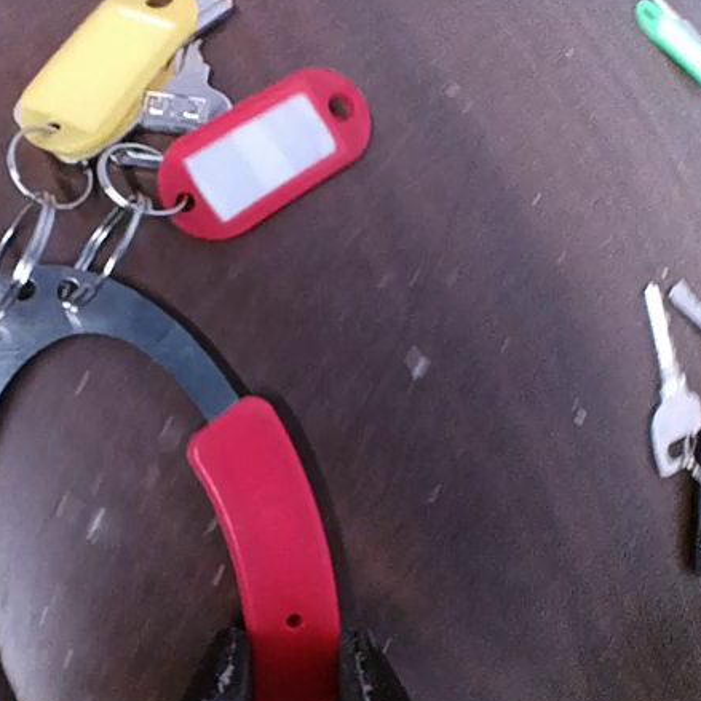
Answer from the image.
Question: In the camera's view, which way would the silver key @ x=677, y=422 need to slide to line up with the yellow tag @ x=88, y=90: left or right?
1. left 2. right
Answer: 1.

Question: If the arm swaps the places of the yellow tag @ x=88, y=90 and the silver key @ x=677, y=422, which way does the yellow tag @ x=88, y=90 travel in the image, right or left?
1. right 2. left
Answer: 1.

